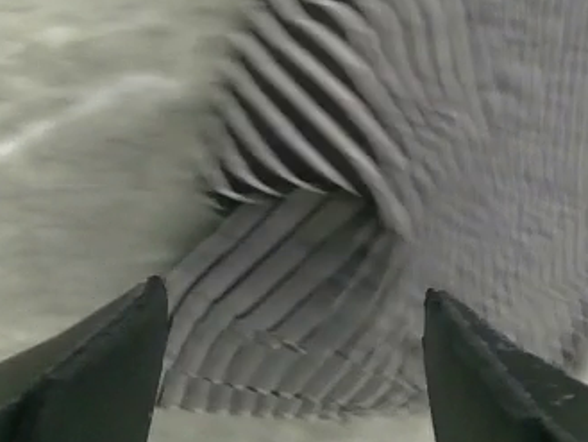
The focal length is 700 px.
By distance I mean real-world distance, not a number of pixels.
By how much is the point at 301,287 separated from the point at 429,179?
79 mm

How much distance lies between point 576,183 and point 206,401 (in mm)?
222

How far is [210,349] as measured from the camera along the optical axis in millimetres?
291

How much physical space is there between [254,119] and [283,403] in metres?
0.129

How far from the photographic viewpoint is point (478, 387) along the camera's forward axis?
3.74 inches

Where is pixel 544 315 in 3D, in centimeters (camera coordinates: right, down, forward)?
(13.8, 5.2, 37.9)

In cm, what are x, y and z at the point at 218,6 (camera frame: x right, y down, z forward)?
(-2.9, -8.4, 27.3)

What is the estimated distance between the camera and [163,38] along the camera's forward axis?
0.878ft

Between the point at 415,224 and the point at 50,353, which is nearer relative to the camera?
the point at 50,353

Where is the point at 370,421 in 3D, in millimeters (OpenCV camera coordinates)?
(38, 100, 347)

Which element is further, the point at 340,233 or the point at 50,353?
the point at 340,233

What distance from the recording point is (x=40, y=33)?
0.822 feet

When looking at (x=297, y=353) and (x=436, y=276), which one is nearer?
(x=297, y=353)

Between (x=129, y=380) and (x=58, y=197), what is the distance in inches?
6.33

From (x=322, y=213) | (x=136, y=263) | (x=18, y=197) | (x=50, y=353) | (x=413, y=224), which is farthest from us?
(x=413, y=224)

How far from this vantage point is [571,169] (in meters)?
0.364

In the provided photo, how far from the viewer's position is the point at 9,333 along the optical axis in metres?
0.270

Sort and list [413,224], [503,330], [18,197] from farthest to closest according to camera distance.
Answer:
[503,330]
[413,224]
[18,197]

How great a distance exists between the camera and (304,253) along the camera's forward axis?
30.2 cm

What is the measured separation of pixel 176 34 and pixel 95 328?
6.99 inches

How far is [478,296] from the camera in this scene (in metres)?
0.356

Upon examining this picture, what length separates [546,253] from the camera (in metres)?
0.370

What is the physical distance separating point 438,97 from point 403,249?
2.84 inches
